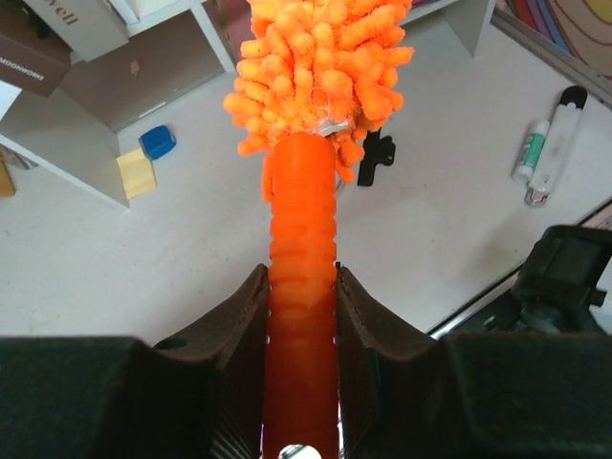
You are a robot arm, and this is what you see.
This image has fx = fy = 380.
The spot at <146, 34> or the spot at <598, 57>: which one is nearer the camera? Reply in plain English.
Comparing the spot at <146, 34> with the spot at <598, 57>, the nearer to the camera is the spot at <598, 57>.

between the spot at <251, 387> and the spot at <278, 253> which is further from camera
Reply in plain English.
Between the spot at <251, 387> and the spot at <278, 253>, the one lying at greater depth is the spot at <278, 253>.

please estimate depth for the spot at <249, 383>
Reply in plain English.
The depth of the spot at <249, 383> is 8.3 centimeters.

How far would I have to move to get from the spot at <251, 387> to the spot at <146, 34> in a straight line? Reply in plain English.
The distance separating the spot at <251, 387> and the spot at <146, 34> is roughly 75.6 centimeters.

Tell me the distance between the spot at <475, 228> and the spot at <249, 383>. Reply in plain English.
The estimated distance from the spot at <249, 383> to the spot at <475, 228> is 42.9 centimeters.

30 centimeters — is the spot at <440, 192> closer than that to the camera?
No.

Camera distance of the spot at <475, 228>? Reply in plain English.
The spot at <475, 228> has a depth from the camera of 45.1 centimeters.

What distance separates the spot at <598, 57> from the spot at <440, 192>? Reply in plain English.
The distance separating the spot at <598, 57> and the spot at <440, 192> is roughly 30.4 centimeters.

